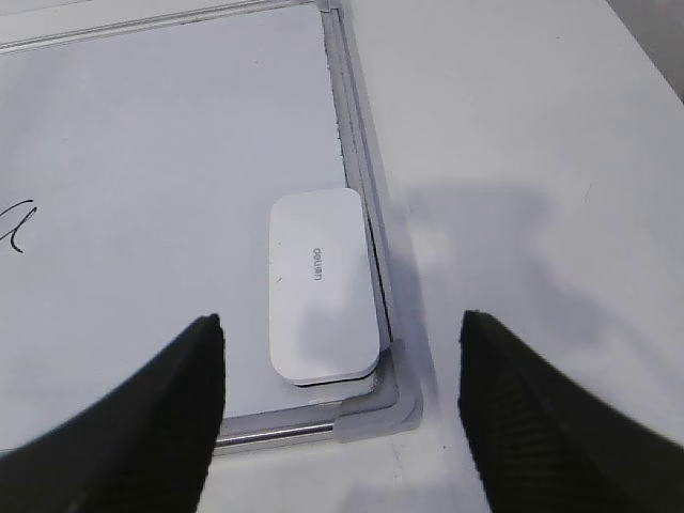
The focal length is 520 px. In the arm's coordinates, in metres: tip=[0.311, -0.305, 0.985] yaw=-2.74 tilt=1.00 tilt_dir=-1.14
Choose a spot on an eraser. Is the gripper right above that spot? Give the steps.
Eraser: at (322, 285)
Going straight down, the gripper lands at: (346, 471)
Error right in the picture ≈ -0.011 m
Error up in the picture ≈ 0.091 m
Picture right, in the arm's axes = (cos(yaw), sin(yaw)) = (cos(-2.74), sin(-2.74)) = (-0.920, -0.391)
Picture up, in the arm's axes = (-sin(yaw), cos(yaw)) = (0.391, -0.920)
Move = error right × picture right + error up × picture up = -0.011 × (-0.920, -0.391) + 0.091 × (0.391, -0.920) = (0.046, -0.079) m
Target = tip + move = (0.311, -0.305) + (0.046, -0.079) = (0.357, -0.384) m
Distance to move = √(0.046² + (-0.079)²) = 0.091 m
Lined up (within 0.02 m)? 0.091 ≥ 0.02, so no
